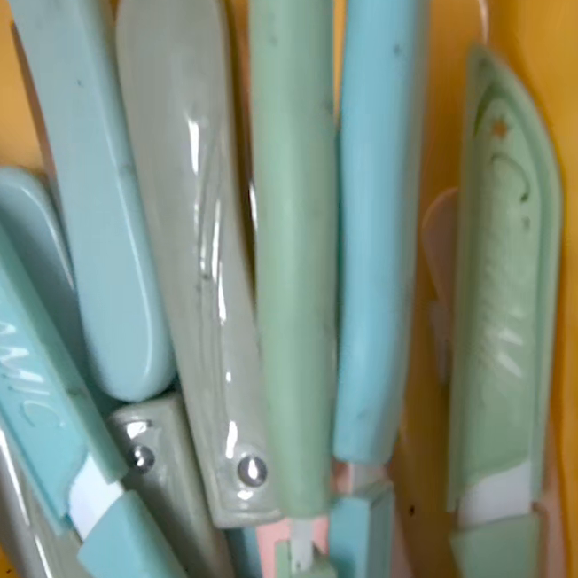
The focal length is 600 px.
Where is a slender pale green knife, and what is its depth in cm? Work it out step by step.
Location: (512, 183)
Edge pixels: (450, 466), (543, 470)
Span in the image = √((543 − 450)² + (470 − 466)²) = 93 px
Real span ≈ 1.9 cm
Distance from the camera = focal length × real span ÷ span in the image = 600 × 1.9 ÷ 93 = 12.3 cm
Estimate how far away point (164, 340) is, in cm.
11.6
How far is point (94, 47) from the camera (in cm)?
11.0
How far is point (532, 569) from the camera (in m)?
0.124
